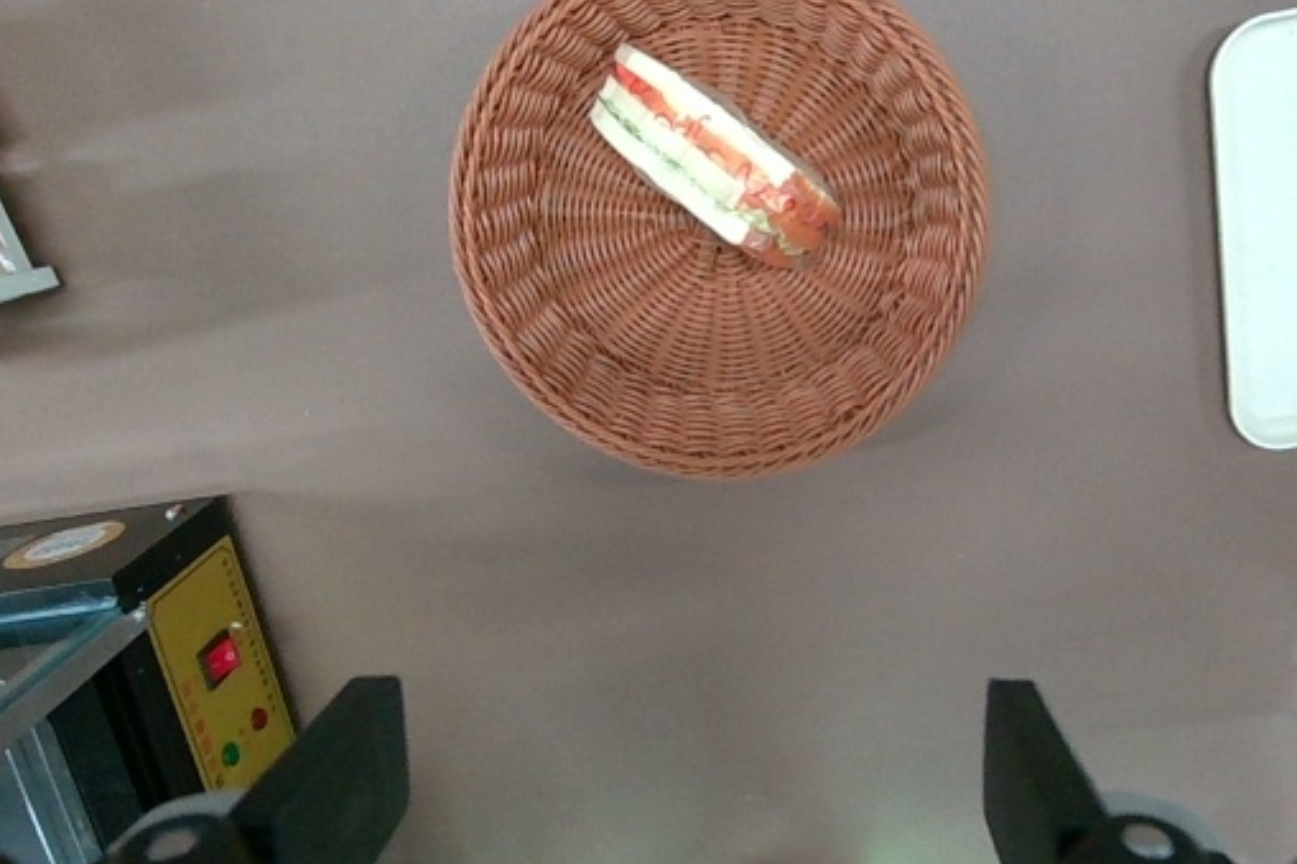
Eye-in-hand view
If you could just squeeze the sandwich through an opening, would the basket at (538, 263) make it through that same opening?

no

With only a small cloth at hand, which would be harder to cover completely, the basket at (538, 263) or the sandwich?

the basket

